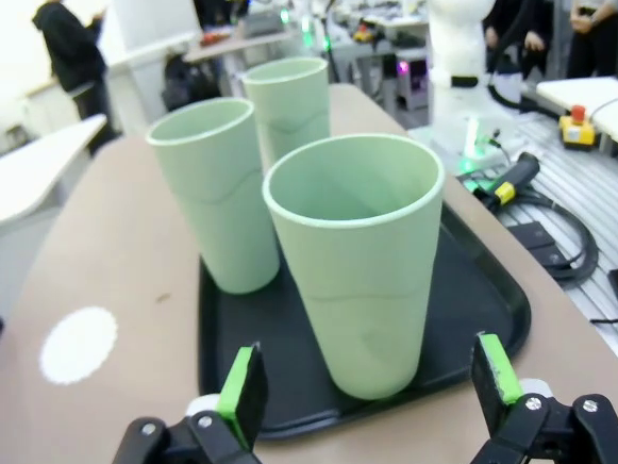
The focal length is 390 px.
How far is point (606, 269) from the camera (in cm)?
48.7
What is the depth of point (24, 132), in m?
3.807
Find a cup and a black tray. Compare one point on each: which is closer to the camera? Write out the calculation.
Cup: at (353, 200), depth ≈ 23.3 cm
Black tray: at (475, 298), depth ≈ 31.0 cm
Depths: 23.3 < 31.0
Closer to the camera: cup
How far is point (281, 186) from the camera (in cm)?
20.0
